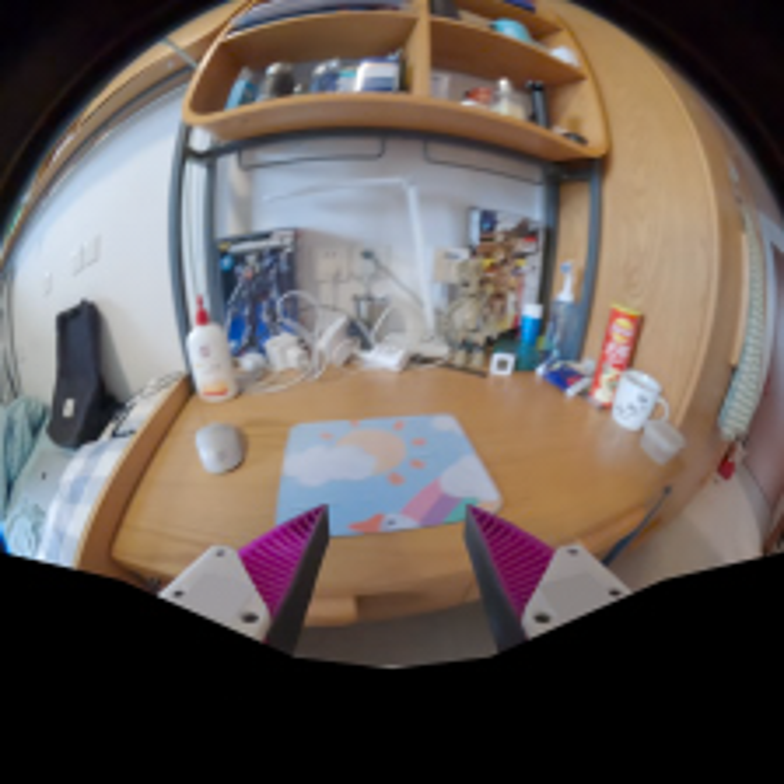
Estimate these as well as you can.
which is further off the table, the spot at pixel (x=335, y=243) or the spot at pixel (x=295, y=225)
The spot at pixel (x=295, y=225)

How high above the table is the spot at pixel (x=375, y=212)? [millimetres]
280 mm

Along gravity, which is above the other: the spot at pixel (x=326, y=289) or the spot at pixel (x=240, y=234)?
The spot at pixel (x=240, y=234)

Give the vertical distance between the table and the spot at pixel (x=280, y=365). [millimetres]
0 mm

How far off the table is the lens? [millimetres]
218 mm

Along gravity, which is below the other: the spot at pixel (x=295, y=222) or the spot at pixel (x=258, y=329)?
The spot at pixel (x=258, y=329)

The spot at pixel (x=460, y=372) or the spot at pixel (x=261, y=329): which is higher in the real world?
The spot at pixel (x=261, y=329)

